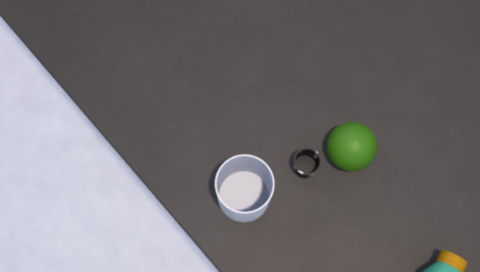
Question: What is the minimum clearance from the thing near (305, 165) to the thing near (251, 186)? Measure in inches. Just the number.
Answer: 1.3

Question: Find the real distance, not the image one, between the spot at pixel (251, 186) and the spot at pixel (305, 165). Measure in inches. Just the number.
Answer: 2.7

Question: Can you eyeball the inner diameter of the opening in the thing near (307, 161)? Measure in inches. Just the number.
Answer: 1.1

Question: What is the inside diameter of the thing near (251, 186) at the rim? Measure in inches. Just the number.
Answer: 2.3

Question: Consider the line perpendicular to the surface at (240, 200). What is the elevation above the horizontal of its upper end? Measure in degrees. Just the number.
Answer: 90

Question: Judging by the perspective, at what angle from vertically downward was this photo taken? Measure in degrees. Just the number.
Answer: 15

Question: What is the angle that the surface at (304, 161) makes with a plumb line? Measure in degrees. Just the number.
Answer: 90

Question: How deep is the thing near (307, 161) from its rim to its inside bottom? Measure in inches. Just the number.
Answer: 1.1

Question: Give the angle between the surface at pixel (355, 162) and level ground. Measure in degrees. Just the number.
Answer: 53

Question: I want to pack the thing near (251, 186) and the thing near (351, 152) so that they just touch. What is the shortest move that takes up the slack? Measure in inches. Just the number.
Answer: 3.0

